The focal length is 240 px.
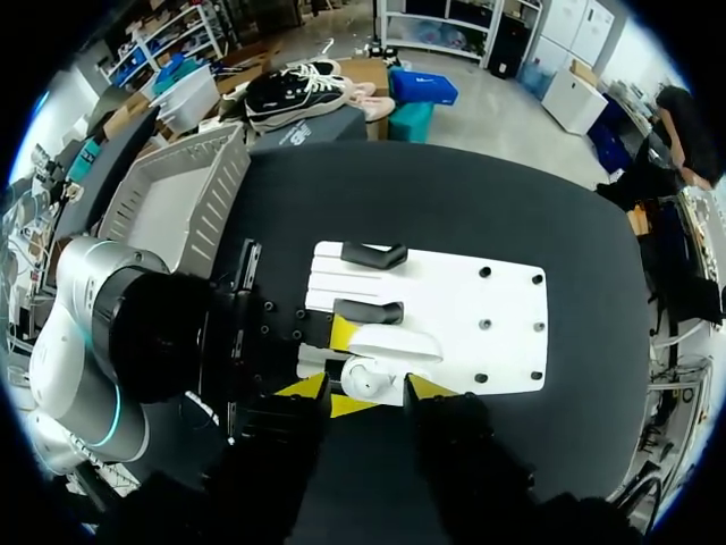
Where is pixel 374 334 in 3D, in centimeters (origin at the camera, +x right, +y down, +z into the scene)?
(0.3, 2.3, 11.2)

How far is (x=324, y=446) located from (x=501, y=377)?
217mm

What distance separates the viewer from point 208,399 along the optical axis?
0.115m

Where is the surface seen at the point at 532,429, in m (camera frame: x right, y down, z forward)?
(0.215, 0.189, 0.214)

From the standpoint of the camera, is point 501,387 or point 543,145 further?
point 543,145

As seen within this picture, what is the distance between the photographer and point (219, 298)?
130 mm

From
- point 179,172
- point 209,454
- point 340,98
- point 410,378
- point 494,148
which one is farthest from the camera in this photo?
point 494,148

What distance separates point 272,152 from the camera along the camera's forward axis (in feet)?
1.105

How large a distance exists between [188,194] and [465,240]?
46.9 cm

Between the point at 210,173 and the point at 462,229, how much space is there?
0.331m

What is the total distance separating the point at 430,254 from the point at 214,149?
15.49 inches

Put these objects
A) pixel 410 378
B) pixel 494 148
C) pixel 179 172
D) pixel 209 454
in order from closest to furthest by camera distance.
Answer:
pixel 410 378, pixel 209 454, pixel 179 172, pixel 494 148

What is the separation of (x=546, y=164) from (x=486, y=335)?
6.077 feet

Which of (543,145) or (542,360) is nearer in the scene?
(542,360)

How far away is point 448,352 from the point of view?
0.240 m

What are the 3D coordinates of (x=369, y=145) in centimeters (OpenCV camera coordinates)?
(0.2, -21.6, 32.8)

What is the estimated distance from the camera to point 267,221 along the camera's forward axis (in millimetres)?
299

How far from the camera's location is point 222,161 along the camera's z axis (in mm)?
253

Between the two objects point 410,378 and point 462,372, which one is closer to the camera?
point 410,378

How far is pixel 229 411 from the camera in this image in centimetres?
12.4

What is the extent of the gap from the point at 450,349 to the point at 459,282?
0.250 feet

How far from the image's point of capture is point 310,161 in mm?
324

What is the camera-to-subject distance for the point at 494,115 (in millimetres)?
1385
